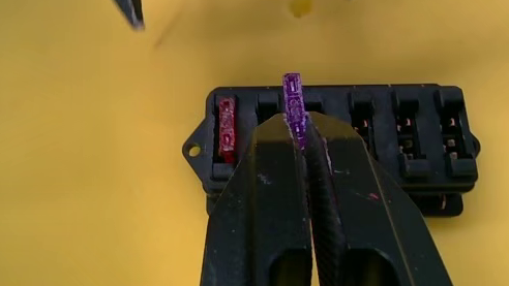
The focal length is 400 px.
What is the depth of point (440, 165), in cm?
12.9
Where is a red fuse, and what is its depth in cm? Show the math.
Pixel: (227, 104)
Endpoints: (227, 98), (227, 162)
Size in the image = 162 - 98 = 64 px
Real size ≈ 2.2 cm
Depth = focal length * real size / size in the image = 400 * 2.2 / 64 = 13.8 cm
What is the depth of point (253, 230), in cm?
6.1
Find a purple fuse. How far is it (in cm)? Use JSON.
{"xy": [294, 99], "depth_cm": 9.9}
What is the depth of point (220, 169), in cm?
13.0
